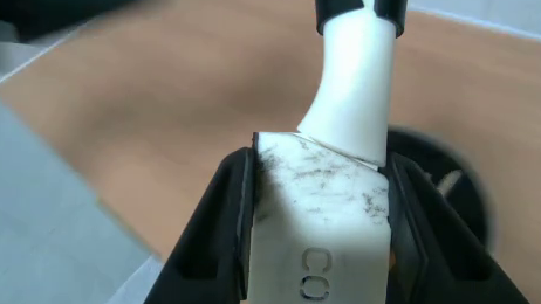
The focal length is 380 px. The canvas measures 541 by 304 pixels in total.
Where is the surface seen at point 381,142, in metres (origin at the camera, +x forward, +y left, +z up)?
(0.137, -0.040, 0.004)

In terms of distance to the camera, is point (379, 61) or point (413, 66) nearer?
point (379, 61)

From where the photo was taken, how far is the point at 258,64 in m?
0.735

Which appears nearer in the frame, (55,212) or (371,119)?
(371,119)

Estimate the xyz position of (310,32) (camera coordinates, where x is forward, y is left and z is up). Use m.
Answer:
(0.764, -0.081, 0.237)

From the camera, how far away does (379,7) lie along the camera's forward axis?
139mm

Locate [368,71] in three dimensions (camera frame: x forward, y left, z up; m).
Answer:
(0.138, -0.036, 0.029)

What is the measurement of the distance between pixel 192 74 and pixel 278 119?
0.803 feet

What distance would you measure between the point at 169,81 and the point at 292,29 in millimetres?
268

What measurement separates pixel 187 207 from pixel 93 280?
895 mm

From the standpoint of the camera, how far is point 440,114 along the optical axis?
1.785ft

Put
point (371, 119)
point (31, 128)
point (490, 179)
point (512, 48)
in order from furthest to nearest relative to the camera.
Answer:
point (31, 128)
point (512, 48)
point (490, 179)
point (371, 119)

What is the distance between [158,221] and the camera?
1.743ft

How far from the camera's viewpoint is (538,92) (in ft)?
1.717

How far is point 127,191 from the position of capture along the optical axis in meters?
0.588

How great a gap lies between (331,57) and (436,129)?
438 mm

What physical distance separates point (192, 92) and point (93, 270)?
2.660 feet

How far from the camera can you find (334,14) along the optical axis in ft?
0.465

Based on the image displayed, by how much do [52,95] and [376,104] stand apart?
88.1 cm

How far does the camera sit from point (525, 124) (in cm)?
49.6

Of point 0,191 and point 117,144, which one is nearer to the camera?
point 117,144

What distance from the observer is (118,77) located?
2.721 feet

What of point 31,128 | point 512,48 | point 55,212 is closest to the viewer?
point 512,48
